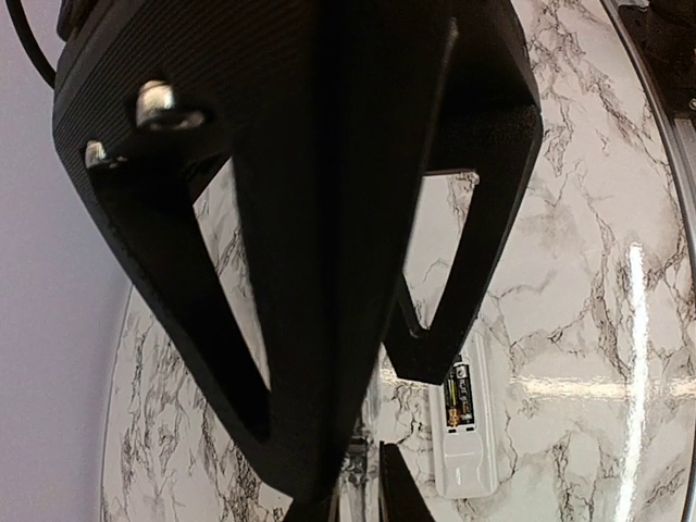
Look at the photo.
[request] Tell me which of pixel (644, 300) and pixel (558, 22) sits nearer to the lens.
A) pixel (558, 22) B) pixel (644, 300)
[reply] B
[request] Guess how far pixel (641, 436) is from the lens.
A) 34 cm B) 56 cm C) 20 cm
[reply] C
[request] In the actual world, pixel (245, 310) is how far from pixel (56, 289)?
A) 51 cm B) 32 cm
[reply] B
